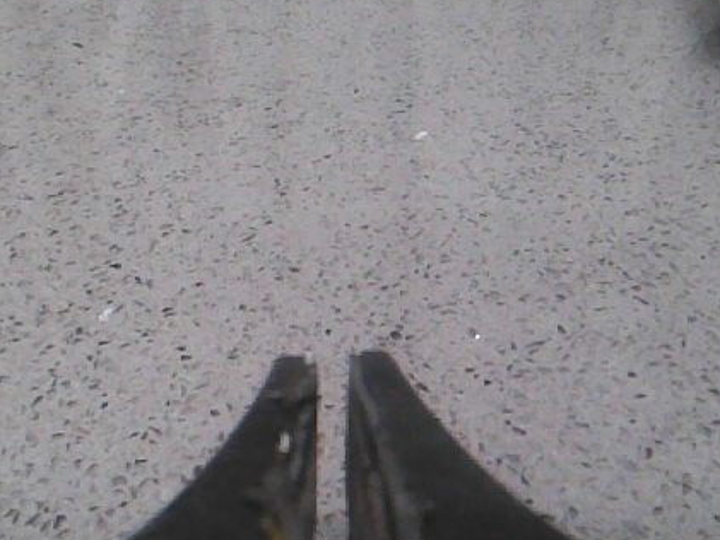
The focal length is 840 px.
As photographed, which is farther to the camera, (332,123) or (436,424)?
(332,123)

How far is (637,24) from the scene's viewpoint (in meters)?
0.347

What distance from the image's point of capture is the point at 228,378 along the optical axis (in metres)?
0.184

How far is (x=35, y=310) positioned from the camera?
20.0cm

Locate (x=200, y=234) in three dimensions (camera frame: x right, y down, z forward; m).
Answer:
(-0.043, -0.009, 0.225)

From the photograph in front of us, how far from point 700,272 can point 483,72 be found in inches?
4.89

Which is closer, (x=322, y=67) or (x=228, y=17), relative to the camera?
(x=322, y=67)

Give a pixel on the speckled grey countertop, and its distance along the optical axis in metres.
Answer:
(291, 147), 0.264 metres

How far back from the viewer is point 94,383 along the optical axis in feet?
0.597

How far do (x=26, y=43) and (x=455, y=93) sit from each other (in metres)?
0.170

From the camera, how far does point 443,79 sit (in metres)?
0.305

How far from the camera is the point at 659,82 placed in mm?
304

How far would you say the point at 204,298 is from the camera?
8.07 inches

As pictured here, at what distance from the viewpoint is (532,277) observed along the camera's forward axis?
0.214 meters

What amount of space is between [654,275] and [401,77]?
129mm

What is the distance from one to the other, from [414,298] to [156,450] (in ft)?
0.236

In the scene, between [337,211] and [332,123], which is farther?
[332,123]

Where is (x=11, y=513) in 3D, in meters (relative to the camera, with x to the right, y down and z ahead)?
(-0.064, 0.044, 0.156)
